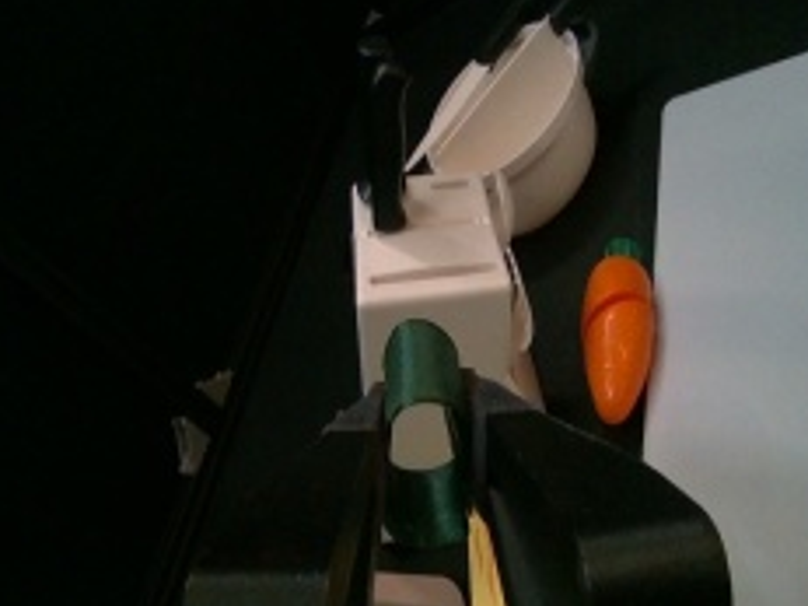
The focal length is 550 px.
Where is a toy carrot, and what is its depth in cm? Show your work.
Pixel: (620, 310)
Edges: (582, 331), (652, 331)
Size in pixels = 652 − 582 = 70 px
True size ≈ 3.5 cm
Depth = focal length × true size ÷ size in pixels = 550 × 3.5 ÷ 70 = 27.5 cm
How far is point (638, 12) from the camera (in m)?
0.442
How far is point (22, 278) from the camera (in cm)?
39.5
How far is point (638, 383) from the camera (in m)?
0.274
